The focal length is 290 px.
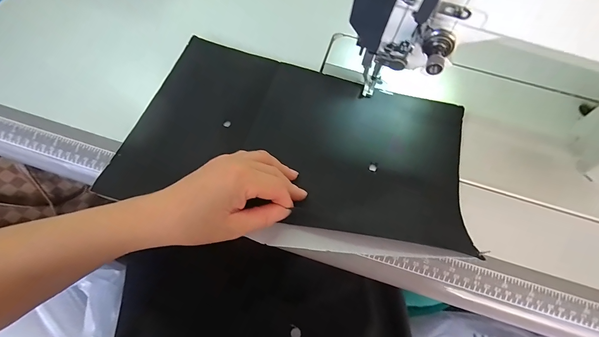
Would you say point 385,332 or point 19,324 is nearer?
point 385,332

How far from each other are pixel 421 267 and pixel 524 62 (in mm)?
359

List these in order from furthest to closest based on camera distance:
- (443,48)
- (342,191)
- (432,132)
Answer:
1. (432,132)
2. (342,191)
3. (443,48)

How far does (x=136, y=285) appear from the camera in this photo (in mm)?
464

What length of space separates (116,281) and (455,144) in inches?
22.35

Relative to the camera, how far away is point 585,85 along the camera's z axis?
39.8cm

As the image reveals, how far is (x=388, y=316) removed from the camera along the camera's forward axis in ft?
1.309

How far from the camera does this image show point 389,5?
23.2cm

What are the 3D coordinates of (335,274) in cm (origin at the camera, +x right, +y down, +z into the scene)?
(5.5, 16.1, 43.5)

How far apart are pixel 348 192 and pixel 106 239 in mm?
219

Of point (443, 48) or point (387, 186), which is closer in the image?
point (443, 48)

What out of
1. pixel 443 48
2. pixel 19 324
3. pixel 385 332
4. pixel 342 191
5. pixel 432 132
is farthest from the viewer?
pixel 19 324

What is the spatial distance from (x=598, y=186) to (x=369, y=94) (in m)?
0.279

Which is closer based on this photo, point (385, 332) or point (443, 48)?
point (443, 48)

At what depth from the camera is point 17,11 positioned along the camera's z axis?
41.1 centimetres

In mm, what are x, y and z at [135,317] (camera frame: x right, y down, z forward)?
(-243, 221, 426)

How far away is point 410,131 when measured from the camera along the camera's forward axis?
341 millimetres

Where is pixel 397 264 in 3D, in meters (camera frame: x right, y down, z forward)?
(0.097, 0.096, 0.286)

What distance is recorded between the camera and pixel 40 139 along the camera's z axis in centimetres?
31.2

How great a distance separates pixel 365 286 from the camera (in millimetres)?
419

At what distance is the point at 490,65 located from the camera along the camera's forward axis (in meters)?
0.450

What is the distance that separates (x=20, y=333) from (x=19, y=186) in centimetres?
25.8

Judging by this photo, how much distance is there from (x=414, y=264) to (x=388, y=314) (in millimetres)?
159
